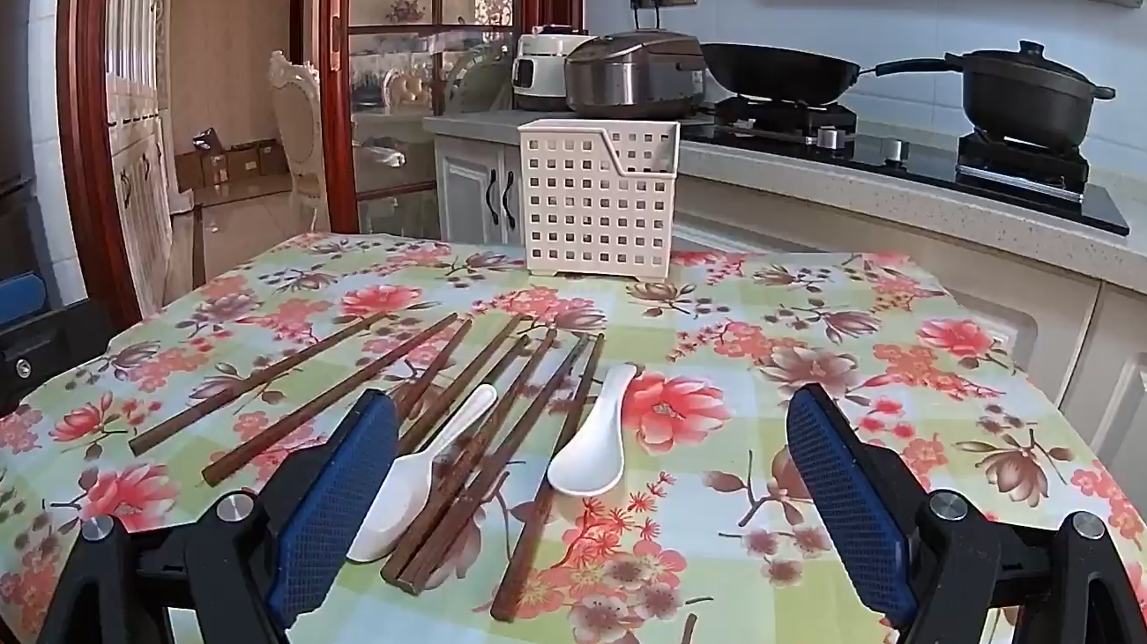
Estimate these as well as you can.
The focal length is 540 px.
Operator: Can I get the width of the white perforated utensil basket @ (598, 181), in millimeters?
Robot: roughly 143mm
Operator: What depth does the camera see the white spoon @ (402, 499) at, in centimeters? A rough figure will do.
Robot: That's 22cm.
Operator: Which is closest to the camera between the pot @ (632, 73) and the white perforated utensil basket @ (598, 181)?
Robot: The white perforated utensil basket.
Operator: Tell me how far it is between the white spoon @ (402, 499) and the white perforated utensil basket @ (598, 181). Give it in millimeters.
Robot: About 340mm.
